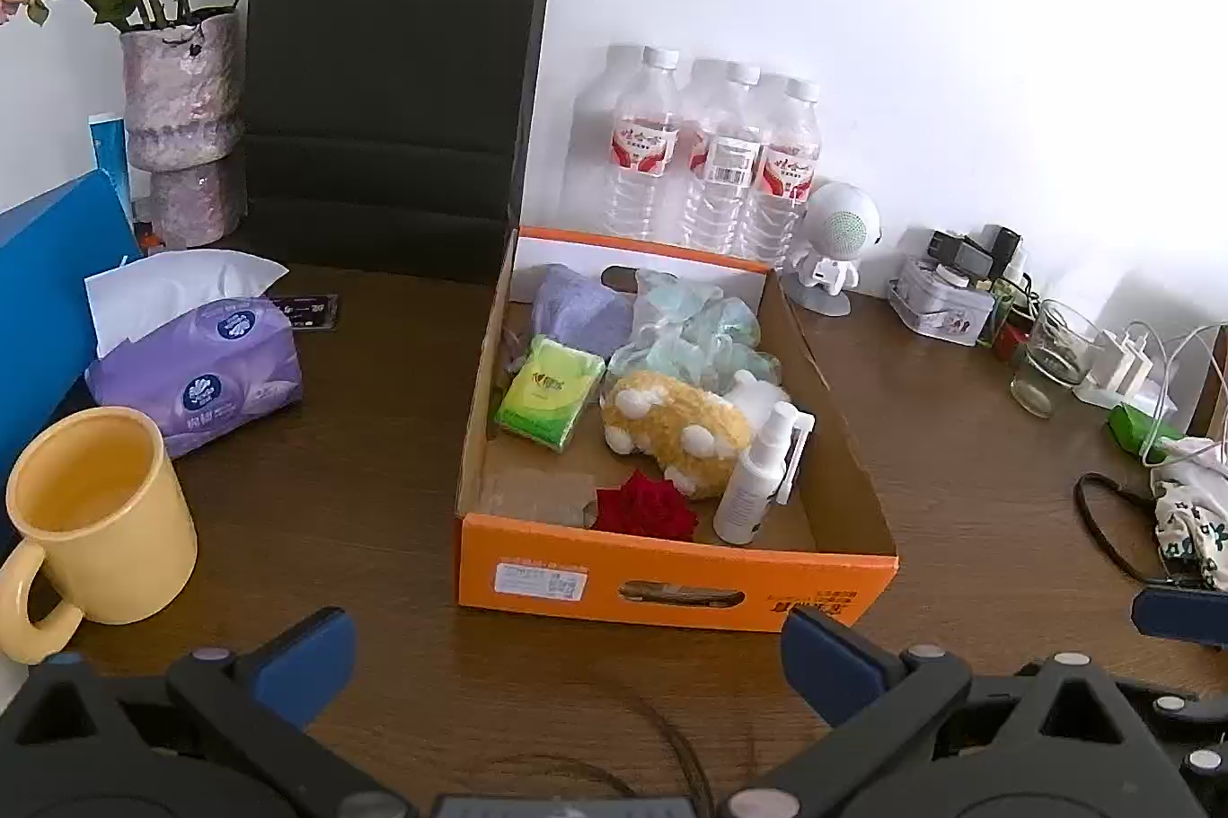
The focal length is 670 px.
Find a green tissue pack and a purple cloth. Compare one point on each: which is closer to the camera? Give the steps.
Green tissue pack: at (551, 391), depth ≈ 43.7 cm
Purple cloth: at (580, 303), depth ≈ 50.9 cm
Comparison: 43.7 < 50.9
Closer to the camera: green tissue pack
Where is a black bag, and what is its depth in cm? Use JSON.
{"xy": [387, 97], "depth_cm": 49.2}
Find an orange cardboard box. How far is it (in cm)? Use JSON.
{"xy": [666, 586], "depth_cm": 32.7}
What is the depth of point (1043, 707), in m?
0.068
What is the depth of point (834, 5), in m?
0.522
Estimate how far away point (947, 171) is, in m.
0.628
